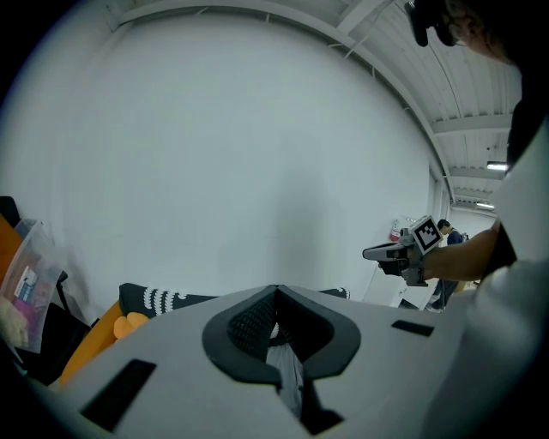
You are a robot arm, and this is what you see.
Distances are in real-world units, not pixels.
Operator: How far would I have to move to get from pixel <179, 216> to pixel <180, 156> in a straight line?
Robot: Approximately 27.4 cm
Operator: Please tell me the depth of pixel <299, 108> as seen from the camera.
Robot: Approximately 57.9 cm
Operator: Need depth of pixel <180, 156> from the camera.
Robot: Approximately 47.1 cm
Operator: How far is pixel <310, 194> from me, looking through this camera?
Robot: Approximately 68.0 cm
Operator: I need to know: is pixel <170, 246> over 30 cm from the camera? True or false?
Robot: True
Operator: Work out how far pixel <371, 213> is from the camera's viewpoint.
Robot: Approximately 85.1 cm
